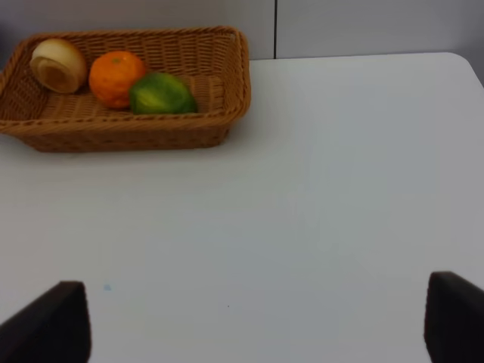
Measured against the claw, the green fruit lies left.
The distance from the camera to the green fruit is 506 mm.
